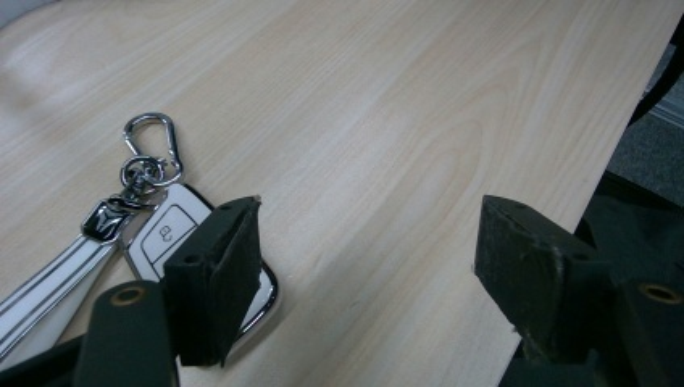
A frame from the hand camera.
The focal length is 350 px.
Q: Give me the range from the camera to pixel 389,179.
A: Looks like 16.0 centimeters.
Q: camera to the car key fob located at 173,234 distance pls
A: It's about 12.9 centimeters away.
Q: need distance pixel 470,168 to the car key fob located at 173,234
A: Close to 13.0 centimeters.
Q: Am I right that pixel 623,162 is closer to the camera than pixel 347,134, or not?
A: Nope.
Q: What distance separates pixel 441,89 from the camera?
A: About 18.4 centimeters.
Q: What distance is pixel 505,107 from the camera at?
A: Depth: 18.0 centimeters.
